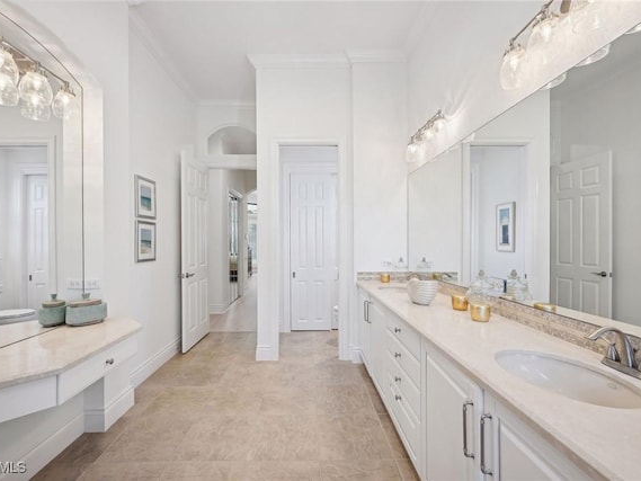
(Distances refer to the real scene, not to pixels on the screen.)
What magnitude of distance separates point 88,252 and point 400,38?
333cm

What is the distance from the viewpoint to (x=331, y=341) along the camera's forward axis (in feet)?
13.1

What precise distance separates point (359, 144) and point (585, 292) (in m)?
2.45

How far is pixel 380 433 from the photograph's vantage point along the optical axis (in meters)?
2.11

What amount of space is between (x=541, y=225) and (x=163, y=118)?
3488 mm

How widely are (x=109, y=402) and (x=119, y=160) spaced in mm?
1776

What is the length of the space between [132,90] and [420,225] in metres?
2.96

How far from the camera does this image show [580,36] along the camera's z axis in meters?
1.31

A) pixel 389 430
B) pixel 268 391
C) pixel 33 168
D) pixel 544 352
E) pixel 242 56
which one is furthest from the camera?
pixel 242 56

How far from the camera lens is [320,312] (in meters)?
4.52

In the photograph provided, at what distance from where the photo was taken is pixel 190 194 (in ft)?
11.8

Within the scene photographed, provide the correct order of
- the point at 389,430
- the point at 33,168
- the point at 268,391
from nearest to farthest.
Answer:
the point at 33,168 < the point at 389,430 < the point at 268,391

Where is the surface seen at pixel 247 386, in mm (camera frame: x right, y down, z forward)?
(-666, 1320, 2727)

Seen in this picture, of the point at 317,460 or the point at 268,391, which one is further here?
the point at 268,391

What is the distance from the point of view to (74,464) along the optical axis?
5.78 feet

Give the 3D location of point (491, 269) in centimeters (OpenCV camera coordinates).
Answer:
(109, 19, 200)

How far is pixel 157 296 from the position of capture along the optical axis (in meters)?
3.09

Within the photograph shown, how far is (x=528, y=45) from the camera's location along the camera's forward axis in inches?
59.9

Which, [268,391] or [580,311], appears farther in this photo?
[268,391]

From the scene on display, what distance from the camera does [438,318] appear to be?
179 cm

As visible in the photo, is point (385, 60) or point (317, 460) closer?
point (317, 460)

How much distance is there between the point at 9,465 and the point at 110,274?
3.66ft

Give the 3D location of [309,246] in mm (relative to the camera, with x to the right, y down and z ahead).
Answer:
(-177, 83, 4516)
